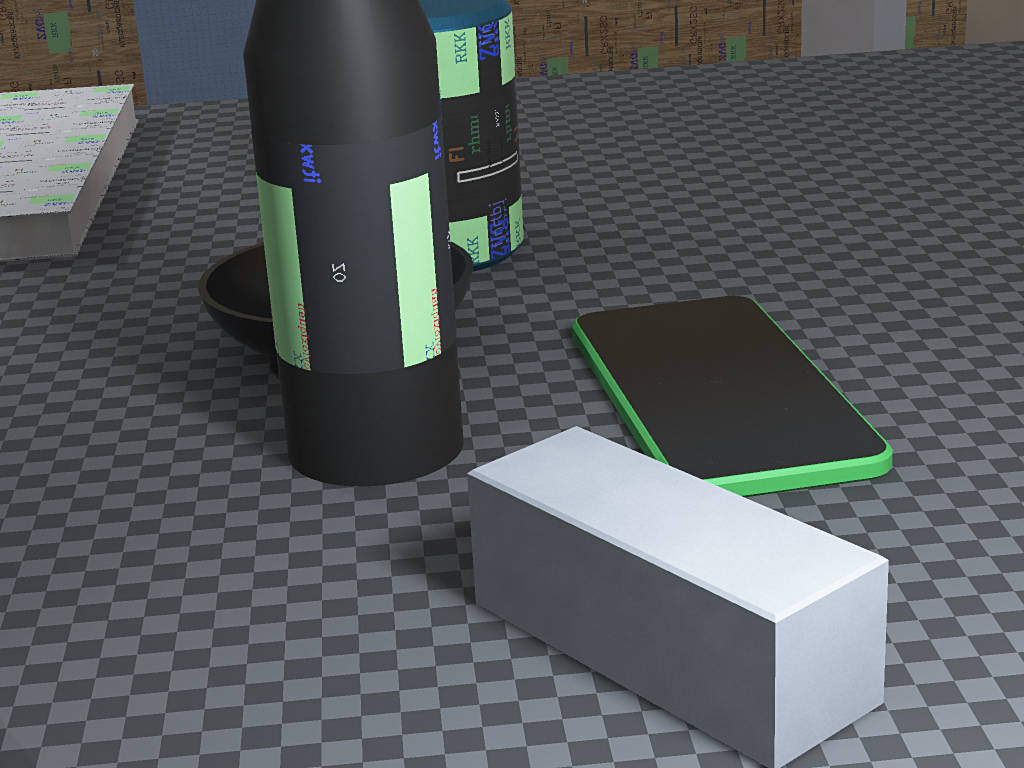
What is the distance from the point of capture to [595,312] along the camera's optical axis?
0.695 metres

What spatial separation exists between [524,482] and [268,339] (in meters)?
0.196

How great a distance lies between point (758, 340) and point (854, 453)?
0.099 m

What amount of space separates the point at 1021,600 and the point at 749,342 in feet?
0.607

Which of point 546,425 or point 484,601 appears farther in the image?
point 546,425

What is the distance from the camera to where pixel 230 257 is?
714 millimetres

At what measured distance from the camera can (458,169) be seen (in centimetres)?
74.4

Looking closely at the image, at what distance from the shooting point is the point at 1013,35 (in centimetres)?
423.1

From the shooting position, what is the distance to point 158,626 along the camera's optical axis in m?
0.510

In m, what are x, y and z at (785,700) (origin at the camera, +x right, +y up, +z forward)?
(0.065, -0.075, 0.425)

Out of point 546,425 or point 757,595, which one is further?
point 546,425

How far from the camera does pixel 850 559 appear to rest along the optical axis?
0.437 m

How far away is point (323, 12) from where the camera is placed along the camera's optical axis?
1.735 feet

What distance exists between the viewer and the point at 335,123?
1.760ft

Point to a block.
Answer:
(682, 592)

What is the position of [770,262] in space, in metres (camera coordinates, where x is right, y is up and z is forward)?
(0.110, 0.051, 0.760)

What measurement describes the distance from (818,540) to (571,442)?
8.7 centimetres

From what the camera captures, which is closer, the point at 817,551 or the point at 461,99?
the point at 817,551
